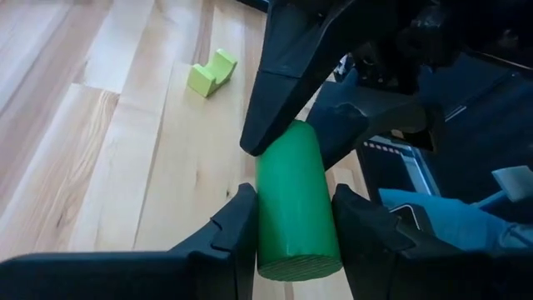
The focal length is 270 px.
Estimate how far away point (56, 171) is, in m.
0.217
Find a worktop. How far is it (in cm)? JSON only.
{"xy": [125, 158], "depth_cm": 24.8}
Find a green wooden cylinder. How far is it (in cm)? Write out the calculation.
Pixel: (293, 200)
Edge pixels: (278, 138), (302, 281)
Size in the image = √((302 - 278)² + (281 - 138)²) = 145 px
Physical size ≈ 5.5 cm
Distance = focal length × physical size / size in the image = 270 × 5.5 / 145 = 10.2 cm
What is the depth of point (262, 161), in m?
0.111
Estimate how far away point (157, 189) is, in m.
0.245
